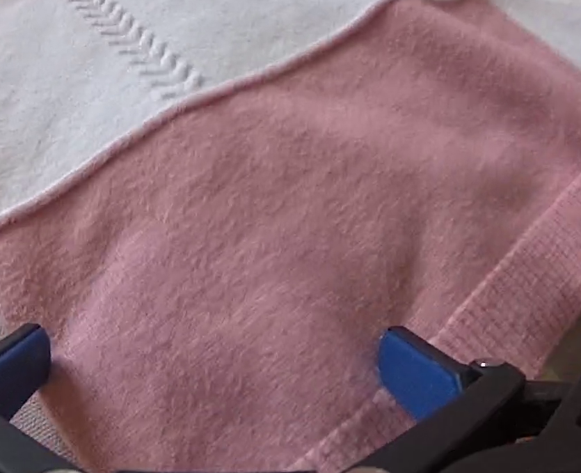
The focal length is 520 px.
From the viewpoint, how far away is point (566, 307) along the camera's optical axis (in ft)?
0.55

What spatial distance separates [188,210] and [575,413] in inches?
5.25

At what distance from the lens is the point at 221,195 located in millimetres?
177

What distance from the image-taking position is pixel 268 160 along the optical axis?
0.19 meters

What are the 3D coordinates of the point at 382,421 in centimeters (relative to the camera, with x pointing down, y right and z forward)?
(5.3, 2.8, 14.3)

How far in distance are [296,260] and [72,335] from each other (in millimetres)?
74

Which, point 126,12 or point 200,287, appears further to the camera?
point 126,12

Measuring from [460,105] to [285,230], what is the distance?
0.10 metres

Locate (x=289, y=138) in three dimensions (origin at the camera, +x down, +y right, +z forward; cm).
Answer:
(-3.6, 0.0, 19.3)

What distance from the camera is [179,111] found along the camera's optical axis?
19.4 centimetres

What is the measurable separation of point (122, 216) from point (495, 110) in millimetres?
162

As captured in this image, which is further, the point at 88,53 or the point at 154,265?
the point at 88,53

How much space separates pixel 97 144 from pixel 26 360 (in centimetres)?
9.5

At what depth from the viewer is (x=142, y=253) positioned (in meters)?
0.16

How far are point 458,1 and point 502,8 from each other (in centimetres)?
2.8

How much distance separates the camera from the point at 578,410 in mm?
79

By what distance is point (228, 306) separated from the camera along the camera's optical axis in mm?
156

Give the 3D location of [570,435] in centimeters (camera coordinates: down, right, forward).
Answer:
(3.1, 4.5, 6.9)

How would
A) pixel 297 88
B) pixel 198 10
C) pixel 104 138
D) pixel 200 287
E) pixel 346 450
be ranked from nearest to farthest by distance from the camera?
pixel 346 450 < pixel 200 287 < pixel 104 138 < pixel 297 88 < pixel 198 10

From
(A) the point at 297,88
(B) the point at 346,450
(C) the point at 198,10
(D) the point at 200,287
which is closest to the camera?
(B) the point at 346,450

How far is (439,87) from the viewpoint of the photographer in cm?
21.8

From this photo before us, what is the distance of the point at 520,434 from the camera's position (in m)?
0.09
